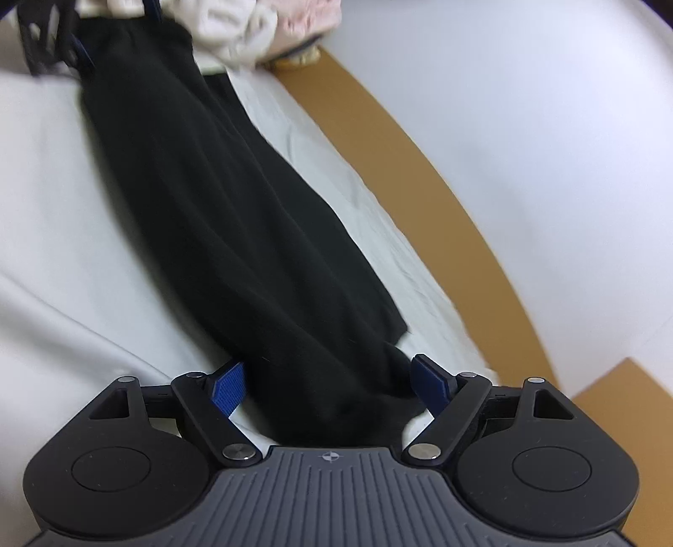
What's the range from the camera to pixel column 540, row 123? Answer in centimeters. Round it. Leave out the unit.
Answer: 69
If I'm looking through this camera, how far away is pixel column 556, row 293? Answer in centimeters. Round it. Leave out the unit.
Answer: 75
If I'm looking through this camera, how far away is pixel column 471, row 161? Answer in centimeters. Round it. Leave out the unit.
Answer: 77
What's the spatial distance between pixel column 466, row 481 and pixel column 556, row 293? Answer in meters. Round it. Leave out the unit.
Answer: 0.92
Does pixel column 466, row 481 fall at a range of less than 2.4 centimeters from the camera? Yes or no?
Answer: No
